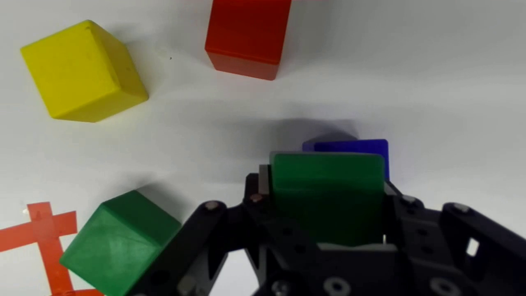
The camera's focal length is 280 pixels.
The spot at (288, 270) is 15.7 centimetres above the table.
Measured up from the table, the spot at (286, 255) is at 15.1 centimetres.
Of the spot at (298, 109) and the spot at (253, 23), the spot at (253, 23) is higher.
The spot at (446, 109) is 0.0 centimetres above the table.
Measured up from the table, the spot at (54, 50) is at 5.0 centimetres.
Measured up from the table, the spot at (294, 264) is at 15.5 centimetres.
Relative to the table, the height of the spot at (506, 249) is 13.9 centimetres.
